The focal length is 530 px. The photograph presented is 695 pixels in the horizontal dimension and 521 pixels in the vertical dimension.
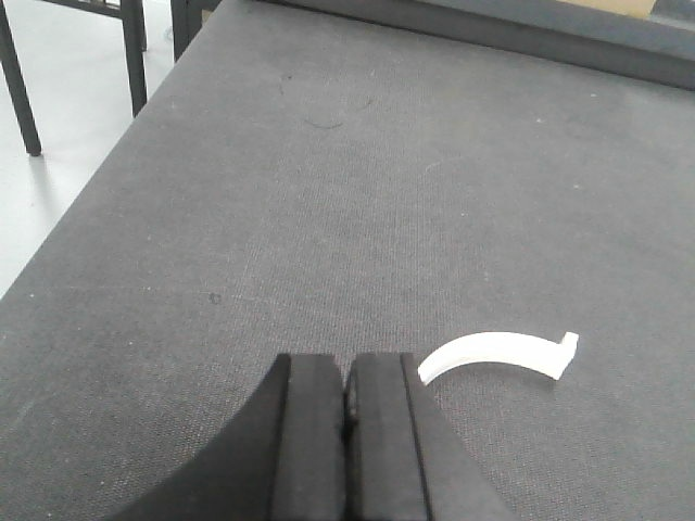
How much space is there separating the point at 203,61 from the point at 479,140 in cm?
33.1

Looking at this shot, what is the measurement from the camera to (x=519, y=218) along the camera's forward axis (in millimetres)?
497

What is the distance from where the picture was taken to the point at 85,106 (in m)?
1.986

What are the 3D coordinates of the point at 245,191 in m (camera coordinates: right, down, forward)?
(-0.077, -0.043, 0.468)

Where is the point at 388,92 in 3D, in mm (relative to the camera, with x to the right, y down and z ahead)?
(64, -175, 633)

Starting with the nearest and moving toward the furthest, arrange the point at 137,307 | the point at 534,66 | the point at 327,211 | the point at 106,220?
the point at 137,307 < the point at 106,220 < the point at 327,211 < the point at 534,66

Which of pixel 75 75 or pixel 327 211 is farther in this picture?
pixel 75 75

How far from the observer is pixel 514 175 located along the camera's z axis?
547 millimetres

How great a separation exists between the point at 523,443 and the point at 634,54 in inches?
25.27

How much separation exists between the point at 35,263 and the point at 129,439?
6.41 inches

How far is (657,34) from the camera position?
721mm

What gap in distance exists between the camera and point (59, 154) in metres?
1.770

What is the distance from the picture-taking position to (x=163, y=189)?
0.457m

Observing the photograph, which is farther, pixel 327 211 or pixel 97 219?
pixel 327 211

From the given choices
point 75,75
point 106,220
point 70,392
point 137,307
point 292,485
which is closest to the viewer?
point 292,485

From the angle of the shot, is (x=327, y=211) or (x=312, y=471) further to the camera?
(x=327, y=211)

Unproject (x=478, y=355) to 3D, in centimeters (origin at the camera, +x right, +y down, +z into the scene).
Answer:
(9.9, 7.9, 36.6)

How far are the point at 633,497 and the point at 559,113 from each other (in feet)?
1.548

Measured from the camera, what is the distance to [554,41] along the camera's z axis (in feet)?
2.473

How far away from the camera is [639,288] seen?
454 millimetres

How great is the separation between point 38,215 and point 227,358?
4.769ft

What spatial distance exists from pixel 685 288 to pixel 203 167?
17.15 inches

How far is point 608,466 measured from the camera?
1.088 feet
